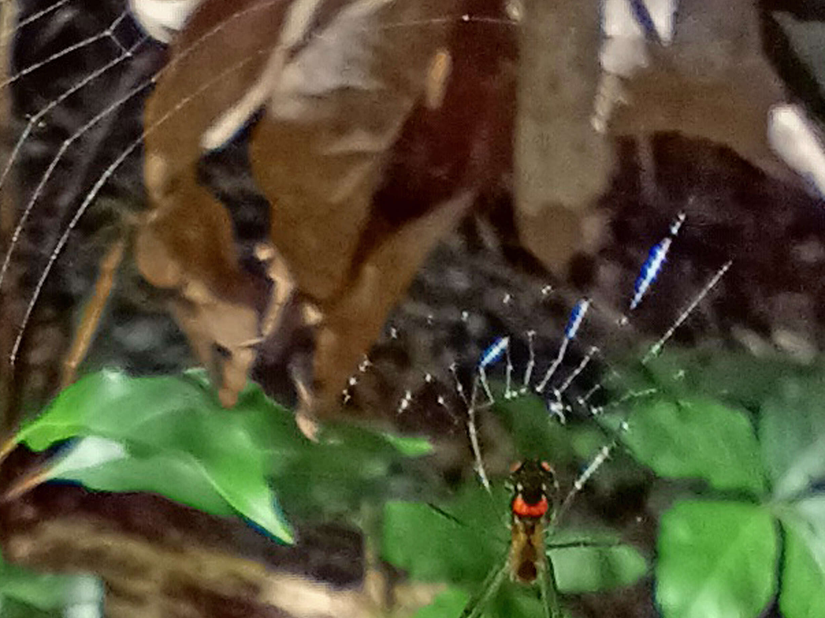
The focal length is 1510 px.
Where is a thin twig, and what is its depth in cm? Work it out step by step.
Location: (92, 313)
Endpoints: (61, 390), (122, 236)
Size in the image = √((122 − 61)² + (390 − 236)²) = 166 px
Real size ≈ 3.3 cm
Distance = focal length × real size ÷ size in the image = 1510 × 3.3 ÷ 166 = 30.0 cm
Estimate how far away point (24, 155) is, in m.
0.28
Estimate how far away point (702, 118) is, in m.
0.27
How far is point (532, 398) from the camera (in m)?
0.30
